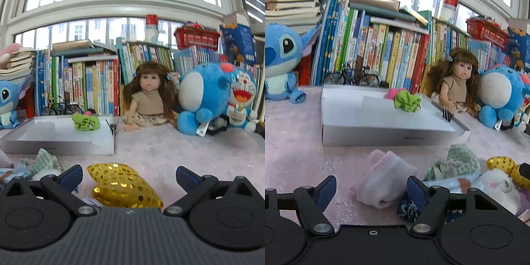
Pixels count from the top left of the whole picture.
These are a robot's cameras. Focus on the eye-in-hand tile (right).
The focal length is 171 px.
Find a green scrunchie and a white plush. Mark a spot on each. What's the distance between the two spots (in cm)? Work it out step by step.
Green scrunchie: at (407, 103), depth ≈ 41.0 cm
White plush: at (497, 188), depth ≈ 16.8 cm
Difference across the image ≈ 16.8 cm
Depth difference = 41.0 − 16.8 = 24.2 cm
Distance = √(difference across the image² + depth difference²) = √(16.8² + 24.2²) = 29.5 cm
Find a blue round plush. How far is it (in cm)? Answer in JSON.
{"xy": [504, 94], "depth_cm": 41.7}
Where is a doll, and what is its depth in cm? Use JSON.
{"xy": [457, 83], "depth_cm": 49.5}
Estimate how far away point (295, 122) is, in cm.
29.3
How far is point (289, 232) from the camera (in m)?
0.051
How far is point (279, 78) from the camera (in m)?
0.332
